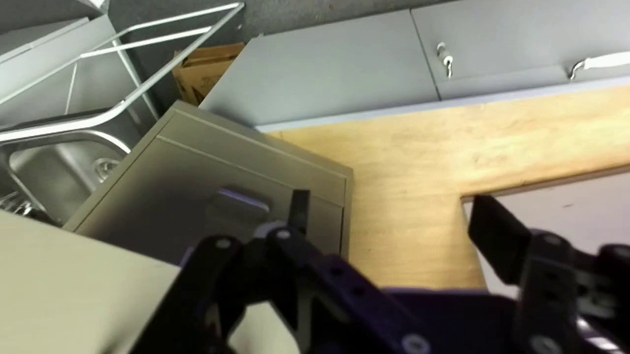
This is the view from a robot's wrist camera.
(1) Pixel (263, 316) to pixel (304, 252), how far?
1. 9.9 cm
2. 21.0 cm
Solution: 2
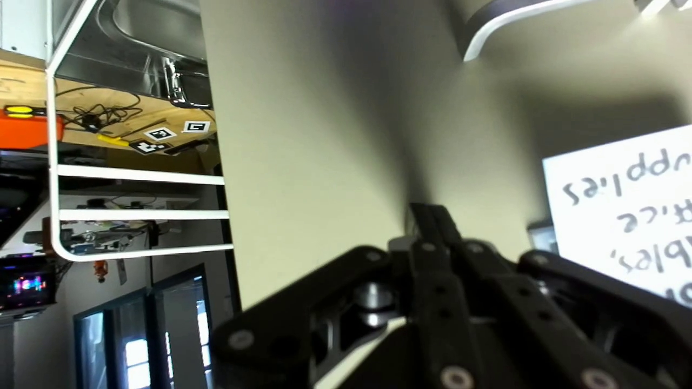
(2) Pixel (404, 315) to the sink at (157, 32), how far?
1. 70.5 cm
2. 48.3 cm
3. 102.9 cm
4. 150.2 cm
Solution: 3
